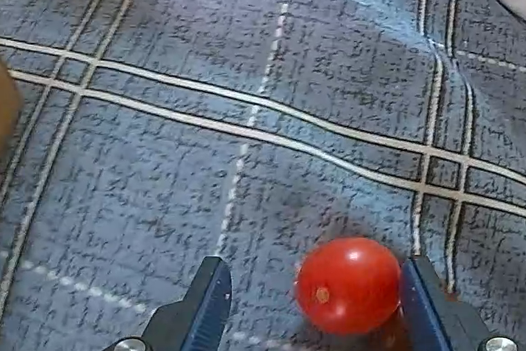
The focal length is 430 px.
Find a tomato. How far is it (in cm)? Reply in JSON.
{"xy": [348, 282], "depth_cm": 12.0}
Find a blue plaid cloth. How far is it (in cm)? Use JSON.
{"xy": [248, 38], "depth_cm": 17.4}
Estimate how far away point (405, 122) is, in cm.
16.8
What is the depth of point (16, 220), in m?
0.13
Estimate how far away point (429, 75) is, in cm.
17.1
